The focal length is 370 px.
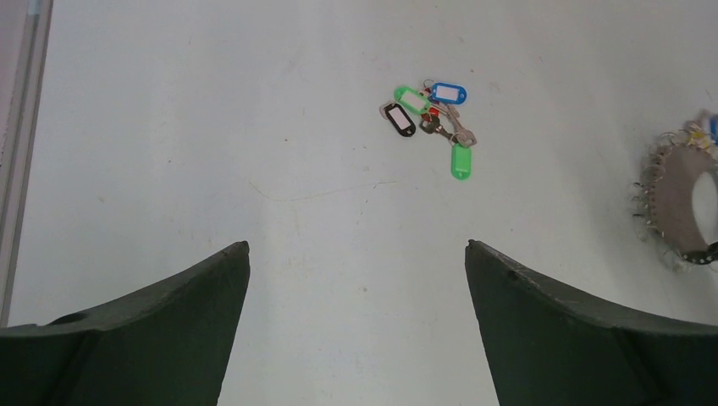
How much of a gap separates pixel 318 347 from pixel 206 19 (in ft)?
1.399

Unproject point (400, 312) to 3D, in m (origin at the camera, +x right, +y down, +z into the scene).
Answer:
(0.039, 0.112, 0.373)

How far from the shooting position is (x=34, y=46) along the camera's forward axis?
45.4 cm

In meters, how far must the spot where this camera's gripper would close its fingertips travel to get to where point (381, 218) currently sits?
0.255

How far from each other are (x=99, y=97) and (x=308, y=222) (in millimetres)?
288

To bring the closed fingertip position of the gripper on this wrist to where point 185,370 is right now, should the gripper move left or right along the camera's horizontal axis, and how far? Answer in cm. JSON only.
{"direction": "left", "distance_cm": 4.4}

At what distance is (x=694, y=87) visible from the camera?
0.506 meters

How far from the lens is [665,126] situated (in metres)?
0.480

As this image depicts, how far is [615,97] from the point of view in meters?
0.488

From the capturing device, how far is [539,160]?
446mm

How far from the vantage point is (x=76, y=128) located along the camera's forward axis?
40.4 cm

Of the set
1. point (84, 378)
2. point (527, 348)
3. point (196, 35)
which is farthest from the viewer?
point (196, 35)

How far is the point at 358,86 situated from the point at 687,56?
486mm

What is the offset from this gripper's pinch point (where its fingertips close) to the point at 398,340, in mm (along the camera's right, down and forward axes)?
(38, 118, 215)

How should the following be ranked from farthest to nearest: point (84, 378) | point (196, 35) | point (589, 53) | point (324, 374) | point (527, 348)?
1. point (589, 53)
2. point (196, 35)
3. point (324, 374)
4. point (527, 348)
5. point (84, 378)

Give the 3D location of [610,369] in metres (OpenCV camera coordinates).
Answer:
(0.044, 0.029, 0.063)

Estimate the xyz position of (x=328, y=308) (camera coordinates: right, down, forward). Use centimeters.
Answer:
(-3.3, 10.6, 36.8)

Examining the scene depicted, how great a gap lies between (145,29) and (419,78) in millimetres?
353

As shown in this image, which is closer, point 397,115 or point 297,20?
point 397,115

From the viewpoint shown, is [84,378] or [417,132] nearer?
[84,378]

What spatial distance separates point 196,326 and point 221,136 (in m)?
0.356

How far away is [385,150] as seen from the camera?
43.1 cm

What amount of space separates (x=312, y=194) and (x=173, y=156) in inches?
6.35

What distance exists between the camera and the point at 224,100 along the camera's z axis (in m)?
0.433

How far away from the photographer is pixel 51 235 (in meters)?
0.366

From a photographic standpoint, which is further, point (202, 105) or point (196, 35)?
point (196, 35)

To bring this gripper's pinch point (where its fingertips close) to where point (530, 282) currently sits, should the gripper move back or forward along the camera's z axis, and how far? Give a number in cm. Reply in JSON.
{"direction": "back", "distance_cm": 5.2}
